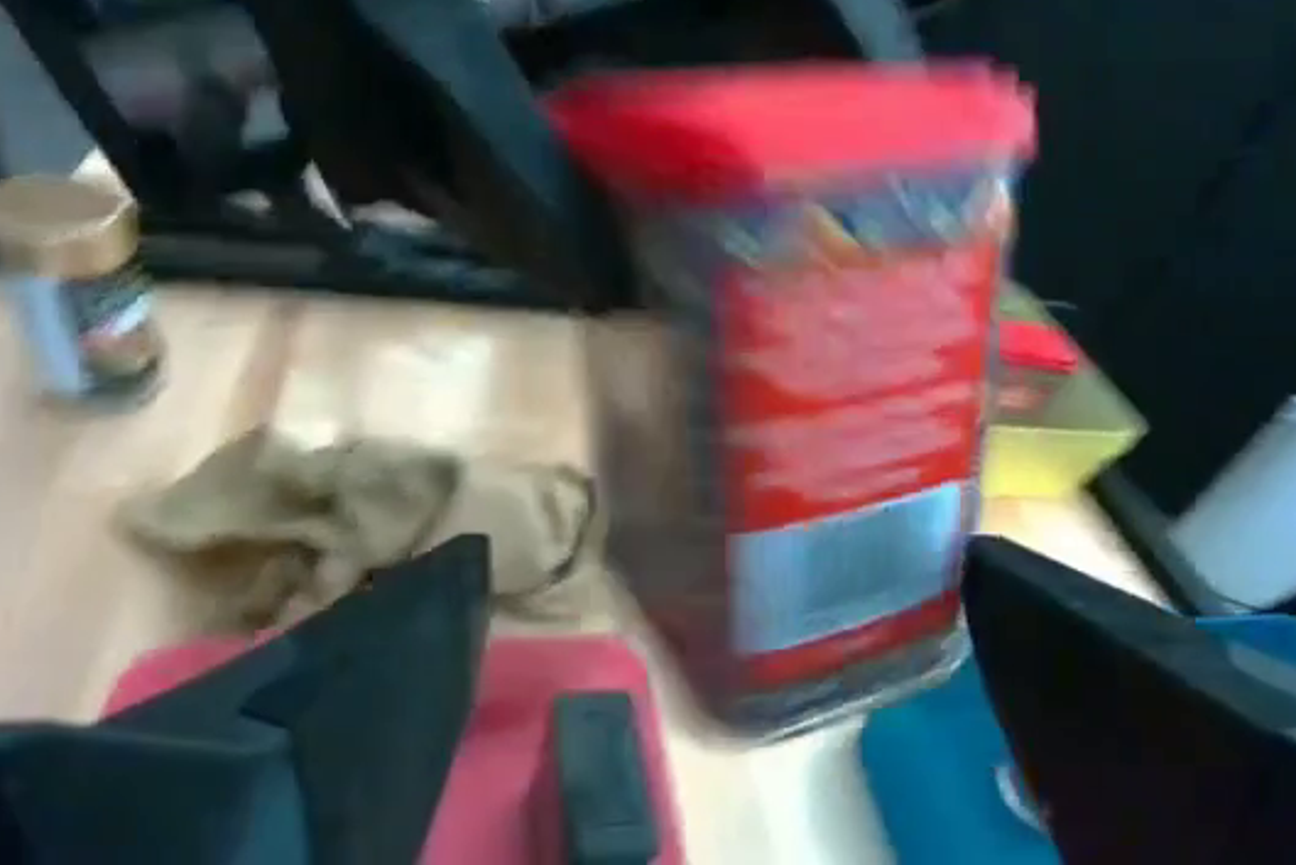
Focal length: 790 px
To bring the pink tray at <535, 667> to the small jar at <55, 226>, is the motion to the right or to the left in the image? left
To be placed on the small jar at <55, 226>, does the pink tray at <535, 667> have to go down or up in the frame? up
